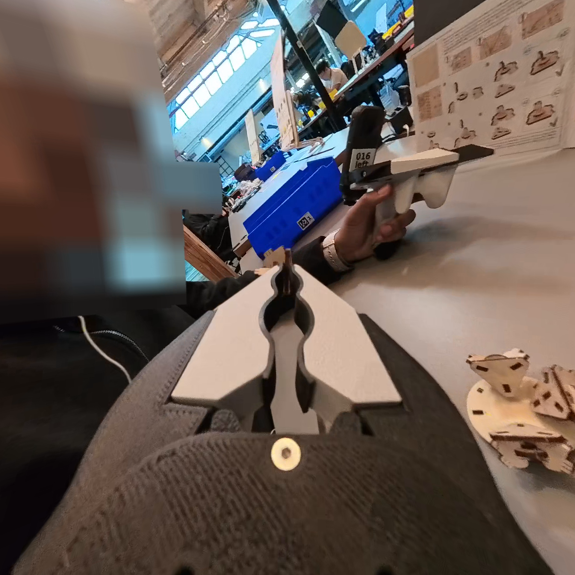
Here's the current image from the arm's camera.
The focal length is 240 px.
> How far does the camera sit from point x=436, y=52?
around 32.3 centimetres
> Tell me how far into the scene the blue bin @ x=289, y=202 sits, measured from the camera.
around 57.6 centimetres
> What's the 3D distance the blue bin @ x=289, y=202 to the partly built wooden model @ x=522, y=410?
around 52.8 centimetres
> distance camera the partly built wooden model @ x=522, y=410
around 15.3 centimetres
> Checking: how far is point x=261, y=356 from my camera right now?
around 7.6 centimetres
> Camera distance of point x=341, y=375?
around 7.1 centimetres
